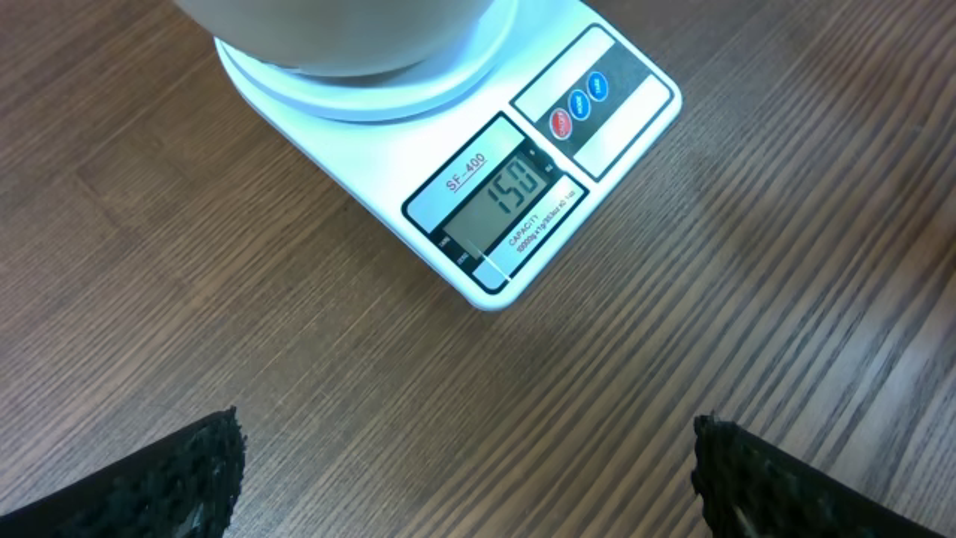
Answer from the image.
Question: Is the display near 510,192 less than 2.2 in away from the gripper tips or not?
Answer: No

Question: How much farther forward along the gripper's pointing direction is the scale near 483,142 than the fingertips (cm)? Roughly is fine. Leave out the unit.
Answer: 15

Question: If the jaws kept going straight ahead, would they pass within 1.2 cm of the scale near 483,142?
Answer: No

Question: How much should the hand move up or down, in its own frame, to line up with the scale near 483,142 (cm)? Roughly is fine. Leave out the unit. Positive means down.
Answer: -3

